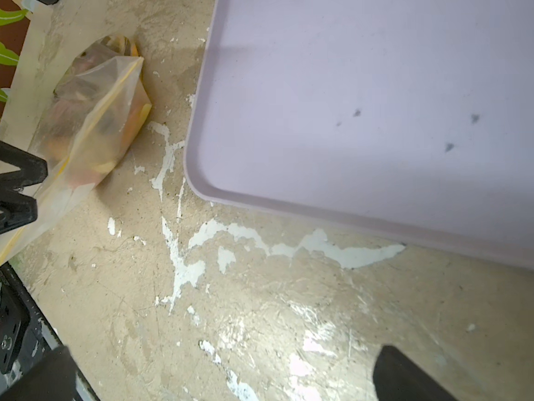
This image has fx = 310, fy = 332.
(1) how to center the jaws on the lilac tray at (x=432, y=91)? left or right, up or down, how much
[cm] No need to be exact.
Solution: right by 10 cm and up by 6 cm
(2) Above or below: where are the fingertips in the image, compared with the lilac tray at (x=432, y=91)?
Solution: below
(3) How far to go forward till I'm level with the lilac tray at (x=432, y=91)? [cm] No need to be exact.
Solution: 9 cm
